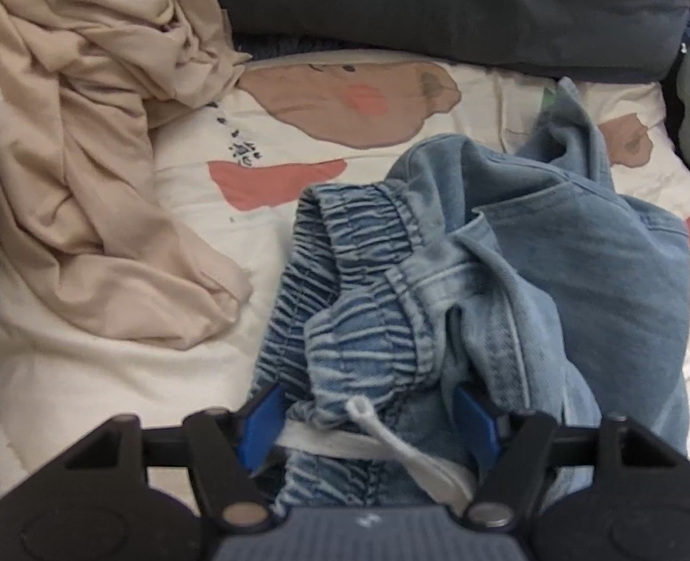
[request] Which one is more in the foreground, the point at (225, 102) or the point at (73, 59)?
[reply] the point at (73, 59)
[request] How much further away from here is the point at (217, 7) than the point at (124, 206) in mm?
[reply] about 41 mm
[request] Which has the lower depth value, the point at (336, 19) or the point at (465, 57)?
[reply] the point at (336, 19)
